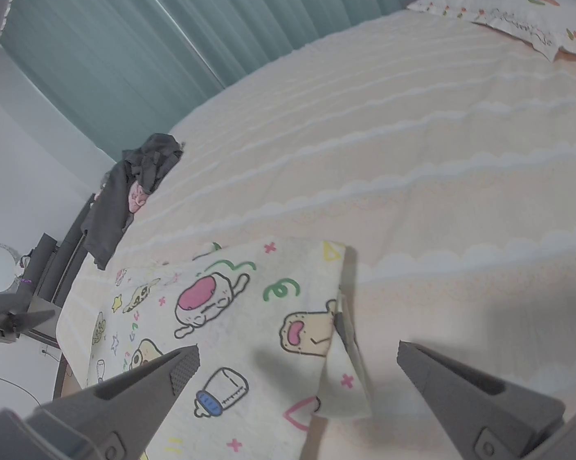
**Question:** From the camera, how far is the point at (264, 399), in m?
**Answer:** I'd estimate 0.091 m.

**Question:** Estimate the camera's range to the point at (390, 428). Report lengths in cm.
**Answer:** I'd estimate 7.3 cm.

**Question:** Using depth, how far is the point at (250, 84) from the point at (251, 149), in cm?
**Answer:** roughly 68.3 cm

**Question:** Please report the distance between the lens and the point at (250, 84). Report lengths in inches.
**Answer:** It's about 31.3 in away.

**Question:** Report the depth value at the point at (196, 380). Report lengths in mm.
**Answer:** I'd estimate 106 mm.

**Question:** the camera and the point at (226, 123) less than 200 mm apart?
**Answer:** Nope

